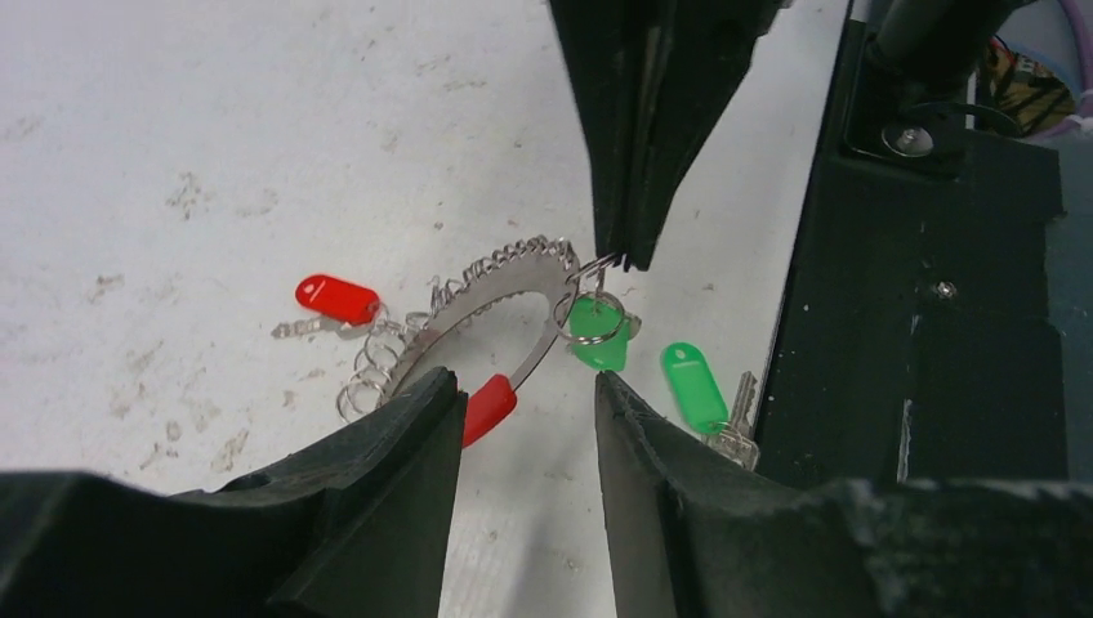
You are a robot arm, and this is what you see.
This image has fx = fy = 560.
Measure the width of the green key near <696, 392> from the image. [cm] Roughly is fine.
Around 2 centimeters
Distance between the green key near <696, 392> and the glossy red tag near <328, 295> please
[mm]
Around 196 millimeters
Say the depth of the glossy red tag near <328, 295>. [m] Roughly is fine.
Around 0.30 meters
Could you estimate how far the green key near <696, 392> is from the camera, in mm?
Around 269 millimeters
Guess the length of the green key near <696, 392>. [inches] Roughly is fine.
Around 2 inches
